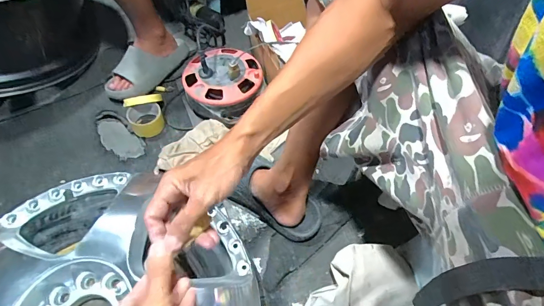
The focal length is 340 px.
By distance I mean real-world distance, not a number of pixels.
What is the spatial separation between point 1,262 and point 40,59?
0.653 metres

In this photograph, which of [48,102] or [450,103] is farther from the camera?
[48,102]

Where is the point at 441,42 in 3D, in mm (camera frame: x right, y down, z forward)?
(189, -124, 375)

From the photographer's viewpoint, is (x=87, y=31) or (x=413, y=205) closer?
(x=413, y=205)

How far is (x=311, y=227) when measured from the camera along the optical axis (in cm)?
68.3

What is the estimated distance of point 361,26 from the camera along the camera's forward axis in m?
0.362

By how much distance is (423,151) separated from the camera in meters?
0.369

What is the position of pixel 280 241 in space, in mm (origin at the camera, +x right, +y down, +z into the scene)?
(19, 183, 704)

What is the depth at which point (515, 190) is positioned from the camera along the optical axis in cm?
26.8

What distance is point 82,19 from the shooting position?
914 millimetres

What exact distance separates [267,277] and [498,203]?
0.470 m

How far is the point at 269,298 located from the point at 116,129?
599 millimetres

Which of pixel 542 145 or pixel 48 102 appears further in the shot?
pixel 48 102

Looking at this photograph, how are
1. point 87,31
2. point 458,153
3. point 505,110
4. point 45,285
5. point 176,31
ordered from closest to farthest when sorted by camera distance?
point 505,110 → point 458,153 → point 45,285 → point 87,31 → point 176,31

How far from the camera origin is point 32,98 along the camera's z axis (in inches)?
37.82

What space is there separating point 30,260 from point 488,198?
529 mm

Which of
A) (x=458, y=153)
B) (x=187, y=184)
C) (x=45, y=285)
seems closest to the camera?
(x=458, y=153)

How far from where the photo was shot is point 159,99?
925mm

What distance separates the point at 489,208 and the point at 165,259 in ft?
0.926

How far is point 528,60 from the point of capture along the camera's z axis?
0.230 m

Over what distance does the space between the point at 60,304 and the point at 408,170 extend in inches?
19.19

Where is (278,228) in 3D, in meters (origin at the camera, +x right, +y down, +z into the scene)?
(0.013, 0.156, 0.702)

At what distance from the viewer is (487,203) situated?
28.0 cm
